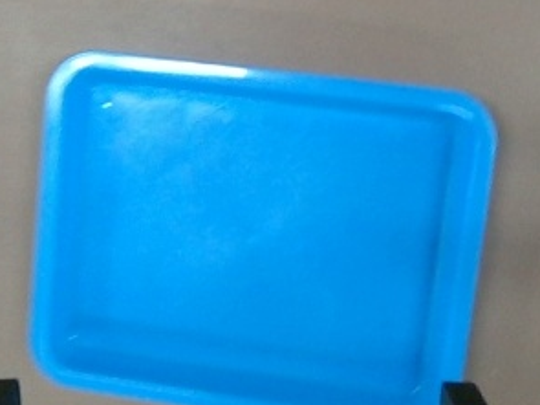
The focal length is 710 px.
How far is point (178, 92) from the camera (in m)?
0.554
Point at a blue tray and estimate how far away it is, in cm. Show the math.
Pixel: (259, 237)
Endpoints: (39, 219), (476, 271)
Apparent span = sqrt((476 - 39)^2 + (271 - 219)^2) = 440 px
Physical span: about 33.3 cm
Distance from the camera = focal length * physical span / apparent span = 710 * 33.3 / 440 = 53.7 cm
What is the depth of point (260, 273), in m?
0.563
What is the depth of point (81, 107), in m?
0.556
